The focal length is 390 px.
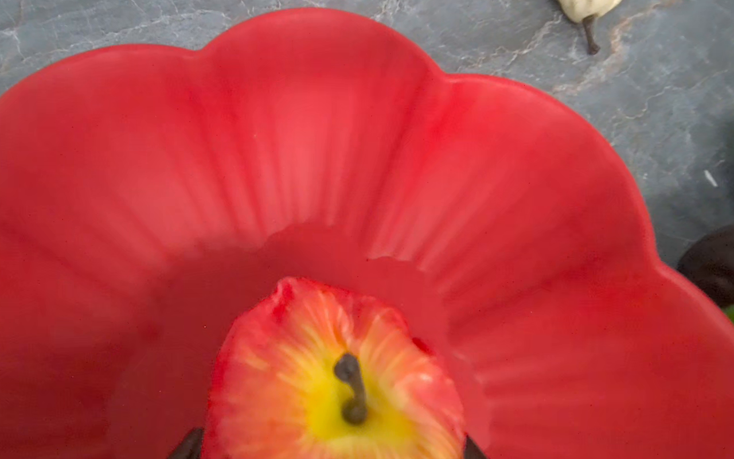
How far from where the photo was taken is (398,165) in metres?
0.157

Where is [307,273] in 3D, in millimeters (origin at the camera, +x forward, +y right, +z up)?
(156, -25, -17)

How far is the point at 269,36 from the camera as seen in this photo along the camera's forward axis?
0.443ft

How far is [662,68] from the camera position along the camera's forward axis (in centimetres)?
24.1

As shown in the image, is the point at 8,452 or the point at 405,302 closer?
the point at 8,452

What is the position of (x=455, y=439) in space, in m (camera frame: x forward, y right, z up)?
(0.082, 0.018, -0.040)

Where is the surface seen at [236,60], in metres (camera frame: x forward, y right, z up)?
(0.132, -0.047, 0.056)

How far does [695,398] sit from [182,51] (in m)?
0.191

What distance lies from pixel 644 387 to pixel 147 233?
17.5cm

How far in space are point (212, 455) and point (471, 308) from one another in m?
0.113

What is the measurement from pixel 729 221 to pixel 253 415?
24.5 cm

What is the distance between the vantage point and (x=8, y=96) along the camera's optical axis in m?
0.107

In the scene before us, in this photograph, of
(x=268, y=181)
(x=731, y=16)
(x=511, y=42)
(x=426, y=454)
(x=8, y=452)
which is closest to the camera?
(x=426, y=454)

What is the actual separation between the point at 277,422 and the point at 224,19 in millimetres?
195

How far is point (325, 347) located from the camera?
85 mm

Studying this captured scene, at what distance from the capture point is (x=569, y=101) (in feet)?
0.722

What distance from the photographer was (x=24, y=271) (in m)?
0.109

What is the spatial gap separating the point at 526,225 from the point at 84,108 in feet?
0.521

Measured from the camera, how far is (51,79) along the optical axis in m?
0.111

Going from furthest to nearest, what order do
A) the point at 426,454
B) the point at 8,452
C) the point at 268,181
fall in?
the point at 268,181 → the point at 8,452 → the point at 426,454

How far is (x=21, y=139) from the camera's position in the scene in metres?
0.107

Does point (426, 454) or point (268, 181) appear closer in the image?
point (426, 454)

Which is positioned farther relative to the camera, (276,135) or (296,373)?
(276,135)
